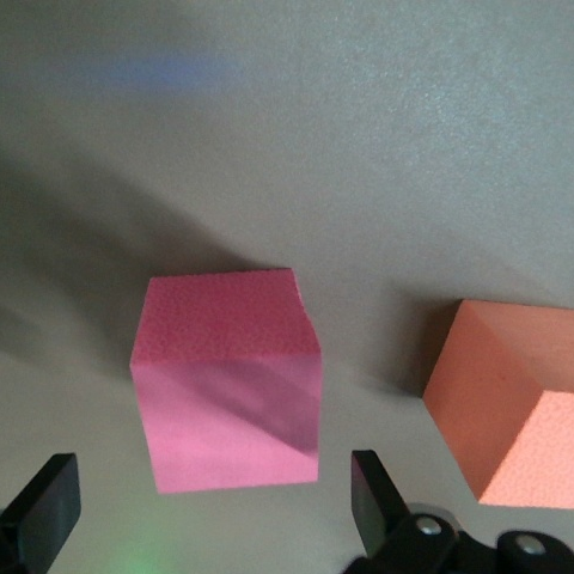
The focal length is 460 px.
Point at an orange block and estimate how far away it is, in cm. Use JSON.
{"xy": [526, 389], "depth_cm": 16.1}
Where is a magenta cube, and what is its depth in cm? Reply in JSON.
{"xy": [226, 361], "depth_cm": 13.6}
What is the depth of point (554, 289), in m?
0.204
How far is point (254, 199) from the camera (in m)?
0.176
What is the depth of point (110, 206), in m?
0.174
